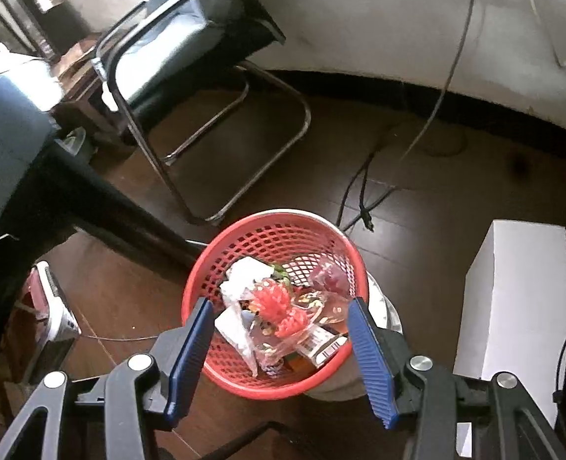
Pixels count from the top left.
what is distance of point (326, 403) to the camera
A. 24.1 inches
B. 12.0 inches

A

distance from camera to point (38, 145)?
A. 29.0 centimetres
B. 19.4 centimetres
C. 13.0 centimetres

B

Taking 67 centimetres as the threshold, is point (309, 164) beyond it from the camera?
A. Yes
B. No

A

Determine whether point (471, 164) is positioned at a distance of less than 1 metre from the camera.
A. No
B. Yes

B

